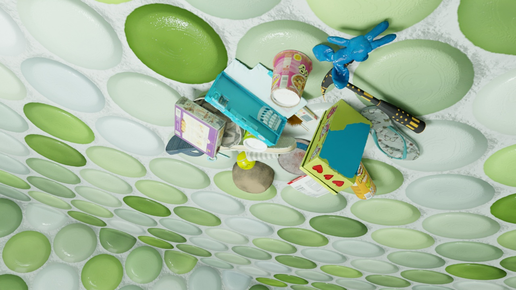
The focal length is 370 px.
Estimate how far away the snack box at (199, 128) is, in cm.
106.1
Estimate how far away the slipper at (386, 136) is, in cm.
103.6
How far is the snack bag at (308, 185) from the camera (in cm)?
138.2
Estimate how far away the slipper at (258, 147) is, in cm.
115.9
